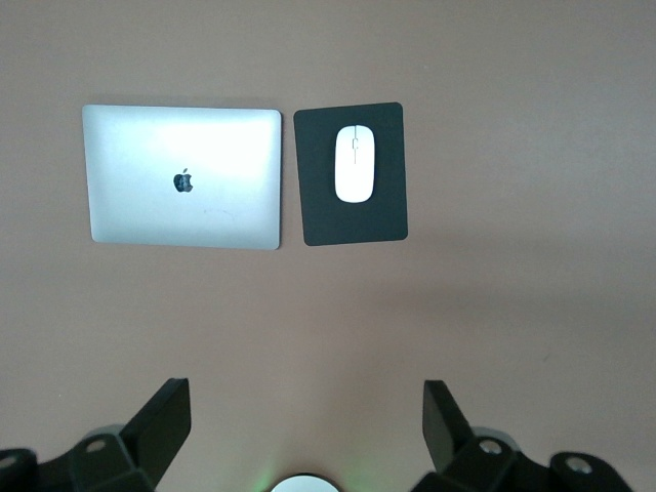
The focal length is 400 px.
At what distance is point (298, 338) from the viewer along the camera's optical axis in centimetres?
66.5

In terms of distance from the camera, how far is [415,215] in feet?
2.041

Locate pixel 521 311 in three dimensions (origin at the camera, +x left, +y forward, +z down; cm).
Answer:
(-31.0, 64.6, 9.9)

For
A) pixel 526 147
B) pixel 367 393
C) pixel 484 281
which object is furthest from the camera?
pixel 367 393

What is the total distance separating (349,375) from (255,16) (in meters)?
0.580

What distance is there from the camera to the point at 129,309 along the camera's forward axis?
66.3cm

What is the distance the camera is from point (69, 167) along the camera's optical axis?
2.042 ft

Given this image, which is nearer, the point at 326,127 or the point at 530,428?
the point at 326,127

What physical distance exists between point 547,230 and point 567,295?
0.115m

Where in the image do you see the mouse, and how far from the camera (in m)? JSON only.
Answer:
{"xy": [356, 165], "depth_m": 0.595}

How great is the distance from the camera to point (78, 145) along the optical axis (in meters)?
0.616

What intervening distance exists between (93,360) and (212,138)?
435 millimetres

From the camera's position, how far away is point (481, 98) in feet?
1.928

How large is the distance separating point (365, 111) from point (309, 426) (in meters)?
0.536

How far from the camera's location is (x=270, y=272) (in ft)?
2.117

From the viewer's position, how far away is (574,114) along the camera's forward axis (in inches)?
23.13

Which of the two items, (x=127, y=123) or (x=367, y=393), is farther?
(x=367, y=393)

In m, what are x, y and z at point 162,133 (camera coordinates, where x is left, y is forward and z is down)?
(0.258, 0.605, -0.179)
